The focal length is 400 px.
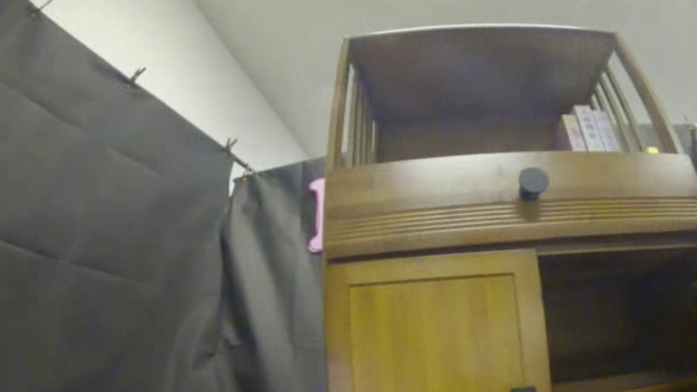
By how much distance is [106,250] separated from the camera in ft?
3.268

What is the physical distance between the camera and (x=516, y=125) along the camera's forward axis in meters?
1.005

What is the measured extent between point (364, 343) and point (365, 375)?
0.050 m

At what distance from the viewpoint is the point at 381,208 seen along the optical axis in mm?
586

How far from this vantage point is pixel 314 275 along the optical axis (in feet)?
4.676

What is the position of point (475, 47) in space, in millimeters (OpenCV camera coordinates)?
(267, -418, 849)

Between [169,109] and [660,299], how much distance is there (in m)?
1.705

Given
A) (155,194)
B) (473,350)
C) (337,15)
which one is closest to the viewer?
(473,350)

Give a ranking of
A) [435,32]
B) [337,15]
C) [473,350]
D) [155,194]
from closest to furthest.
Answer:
[473,350], [435,32], [155,194], [337,15]

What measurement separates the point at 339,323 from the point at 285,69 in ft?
8.591

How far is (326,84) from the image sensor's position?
2.863m

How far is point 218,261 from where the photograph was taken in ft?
4.986

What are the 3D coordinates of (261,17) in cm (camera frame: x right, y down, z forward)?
(-63.9, -138.6, 236.8)

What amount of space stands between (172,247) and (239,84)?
63.09 inches

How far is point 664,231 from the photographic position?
454mm

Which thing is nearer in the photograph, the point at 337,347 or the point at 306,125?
the point at 337,347

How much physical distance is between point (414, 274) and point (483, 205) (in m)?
0.153

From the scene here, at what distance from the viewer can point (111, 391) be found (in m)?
0.806

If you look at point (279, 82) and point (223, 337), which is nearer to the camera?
point (223, 337)

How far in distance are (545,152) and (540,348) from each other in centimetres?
34.5

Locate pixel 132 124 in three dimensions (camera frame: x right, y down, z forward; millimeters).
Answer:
(-759, -332, 1221)

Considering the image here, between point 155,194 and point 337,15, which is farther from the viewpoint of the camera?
point 337,15

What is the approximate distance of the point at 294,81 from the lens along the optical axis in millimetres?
2862
